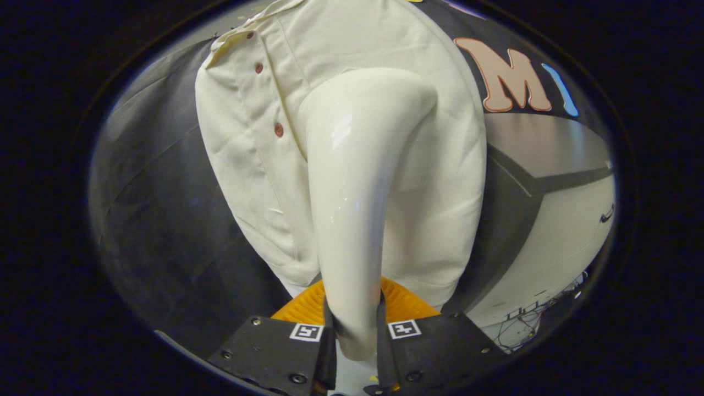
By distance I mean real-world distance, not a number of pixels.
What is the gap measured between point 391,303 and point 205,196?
18.12 inches

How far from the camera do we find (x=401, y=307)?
0.088m

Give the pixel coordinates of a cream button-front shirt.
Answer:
(241,165)

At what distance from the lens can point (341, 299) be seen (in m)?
0.087

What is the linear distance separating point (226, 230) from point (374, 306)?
1.429ft

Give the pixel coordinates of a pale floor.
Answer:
[555, 247]

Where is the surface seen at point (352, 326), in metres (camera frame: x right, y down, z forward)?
(-0.002, 0.085, 0.086)

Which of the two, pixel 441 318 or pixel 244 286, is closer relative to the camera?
pixel 441 318

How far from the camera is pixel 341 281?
86 millimetres

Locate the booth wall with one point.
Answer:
(160,220)

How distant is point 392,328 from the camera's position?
62 millimetres

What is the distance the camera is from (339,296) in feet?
0.287

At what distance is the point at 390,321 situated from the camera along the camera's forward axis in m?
0.074

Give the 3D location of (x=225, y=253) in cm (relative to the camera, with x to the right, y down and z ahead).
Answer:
(-33.3, 14.3, 35.8)

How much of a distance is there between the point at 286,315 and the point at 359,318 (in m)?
0.043

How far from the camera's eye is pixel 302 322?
0.074m

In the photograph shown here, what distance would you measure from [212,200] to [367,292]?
445mm

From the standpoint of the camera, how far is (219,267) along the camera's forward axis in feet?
1.128

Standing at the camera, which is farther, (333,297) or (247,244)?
(247,244)

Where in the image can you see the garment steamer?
[352,192]

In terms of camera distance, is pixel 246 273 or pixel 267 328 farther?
pixel 246 273
